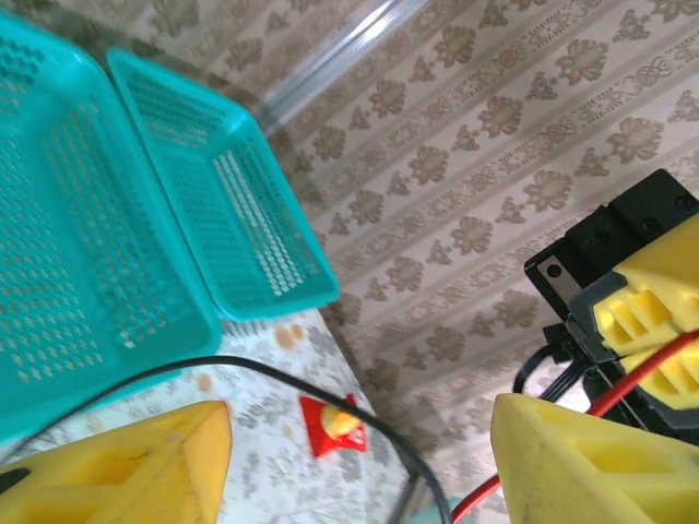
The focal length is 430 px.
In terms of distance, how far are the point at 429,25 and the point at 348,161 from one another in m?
0.26

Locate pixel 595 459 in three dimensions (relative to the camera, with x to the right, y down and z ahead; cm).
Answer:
(4.2, 3.4, 7.3)

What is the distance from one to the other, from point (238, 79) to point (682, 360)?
2.421ft

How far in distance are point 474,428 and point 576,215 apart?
0.39m

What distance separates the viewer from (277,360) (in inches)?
23.71

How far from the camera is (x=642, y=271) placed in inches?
4.62

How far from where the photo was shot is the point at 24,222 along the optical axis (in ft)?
1.31

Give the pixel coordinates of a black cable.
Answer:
(273,376)

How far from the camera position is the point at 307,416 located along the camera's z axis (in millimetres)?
587

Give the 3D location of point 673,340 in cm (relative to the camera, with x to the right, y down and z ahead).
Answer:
(8.8, 2.1, 11.6)

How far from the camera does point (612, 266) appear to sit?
172 millimetres

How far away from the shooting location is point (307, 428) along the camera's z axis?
579 millimetres

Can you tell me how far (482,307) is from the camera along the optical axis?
2.347 ft

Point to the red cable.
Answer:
(636, 378)

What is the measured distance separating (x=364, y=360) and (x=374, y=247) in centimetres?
21.6

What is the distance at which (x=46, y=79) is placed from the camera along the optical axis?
422 mm

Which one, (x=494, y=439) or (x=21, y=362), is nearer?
(x=494, y=439)

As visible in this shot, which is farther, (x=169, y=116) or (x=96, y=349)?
(x=169, y=116)

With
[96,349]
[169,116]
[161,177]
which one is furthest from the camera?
[169,116]
